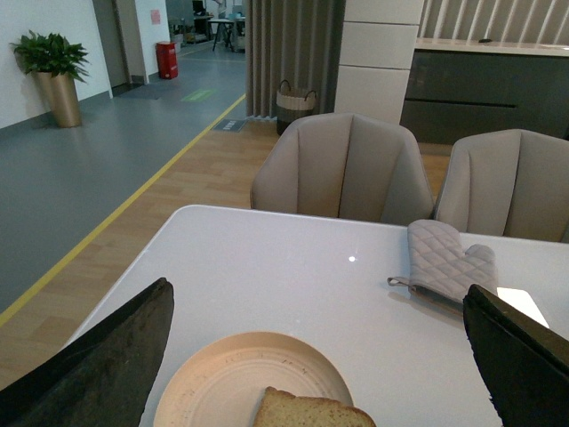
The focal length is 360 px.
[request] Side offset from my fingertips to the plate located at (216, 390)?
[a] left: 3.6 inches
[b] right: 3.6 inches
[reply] [a] left: 3.6 inches
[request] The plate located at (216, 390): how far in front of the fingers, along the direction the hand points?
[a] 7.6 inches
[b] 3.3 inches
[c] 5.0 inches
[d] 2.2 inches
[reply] [a] 7.6 inches
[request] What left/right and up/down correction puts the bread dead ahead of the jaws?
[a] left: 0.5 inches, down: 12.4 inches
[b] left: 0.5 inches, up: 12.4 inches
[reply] [a] left: 0.5 inches, down: 12.4 inches
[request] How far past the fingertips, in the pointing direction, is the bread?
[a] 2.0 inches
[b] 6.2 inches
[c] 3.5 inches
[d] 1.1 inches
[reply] [b] 6.2 inches
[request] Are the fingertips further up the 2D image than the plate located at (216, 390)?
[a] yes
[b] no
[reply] [a] yes
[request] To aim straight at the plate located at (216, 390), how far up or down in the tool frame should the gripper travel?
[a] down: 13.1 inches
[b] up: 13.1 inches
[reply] [a] down: 13.1 inches
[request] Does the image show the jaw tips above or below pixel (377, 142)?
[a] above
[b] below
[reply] [b] below
